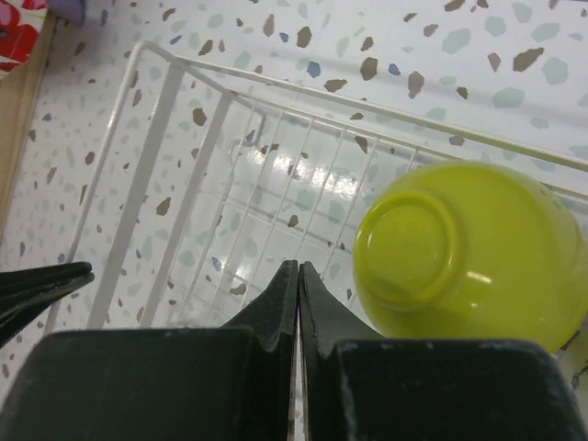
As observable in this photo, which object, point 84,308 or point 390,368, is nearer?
point 390,368

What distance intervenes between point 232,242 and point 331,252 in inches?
3.95

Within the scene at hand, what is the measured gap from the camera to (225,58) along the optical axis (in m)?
0.356

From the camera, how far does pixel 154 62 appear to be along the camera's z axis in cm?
39.8

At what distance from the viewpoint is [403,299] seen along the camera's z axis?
0.153 meters

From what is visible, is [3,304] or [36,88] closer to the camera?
[3,304]

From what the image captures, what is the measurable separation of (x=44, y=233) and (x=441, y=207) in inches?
20.39

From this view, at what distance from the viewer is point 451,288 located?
0.475ft

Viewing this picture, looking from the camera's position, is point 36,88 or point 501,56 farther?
point 36,88

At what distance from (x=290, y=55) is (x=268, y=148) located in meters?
0.086

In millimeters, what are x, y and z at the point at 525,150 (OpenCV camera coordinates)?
(99, -33, 157)

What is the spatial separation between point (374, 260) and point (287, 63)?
9.15 inches

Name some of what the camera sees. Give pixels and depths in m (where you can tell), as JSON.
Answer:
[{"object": "green bowl", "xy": [469, 249], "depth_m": 0.143}, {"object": "rack", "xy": [157, 156]}]

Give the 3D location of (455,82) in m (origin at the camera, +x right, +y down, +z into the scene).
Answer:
(0.114, -0.107, 0.266)

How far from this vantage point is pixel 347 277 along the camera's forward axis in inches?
11.70

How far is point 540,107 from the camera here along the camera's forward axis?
9.54 inches

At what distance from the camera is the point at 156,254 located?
0.389 meters

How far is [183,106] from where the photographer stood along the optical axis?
1.240 feet
